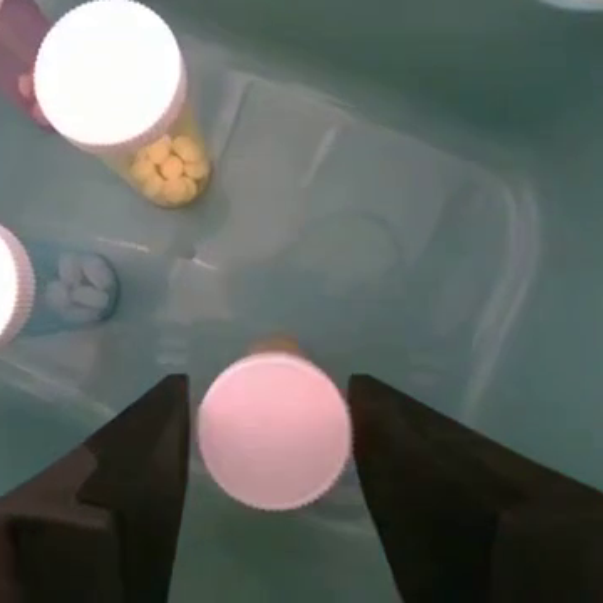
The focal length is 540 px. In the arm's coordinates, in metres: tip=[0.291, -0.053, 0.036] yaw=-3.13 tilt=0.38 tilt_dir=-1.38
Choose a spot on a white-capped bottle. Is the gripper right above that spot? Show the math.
White-capped bottle: pixel (272, 431)
Going straight down, the gripper lands at: (272, 400)
Offset right in the picture ≈ 0.000 m
Offset up in the picture ≈ -0.003 m
Picture right, in the arm's axes = (cos(yaw), sin(yaw)) = (cos(-3.13), sin(-3.13)) = (-1.000, -0.012)
Picture up, in the arm's axes = (-sin(yaw), cos(yaw)) = (0.012, -1.000)
Move = offset right × picture right + offset up × picture up = 0.000 × (-1.000, -0.012) + (-0.003) × (0.012, -1.000) = (0.000, 0.003) m
Target = tip + move = (0.291, -0.053) + (0.000, 0.003) = (0.291, -0.050) m
Length of the move = √(0.000² + 0.003²) = 0.003 m
Lined up (within 0.02 m)? 0.003 < 0.02, so yes
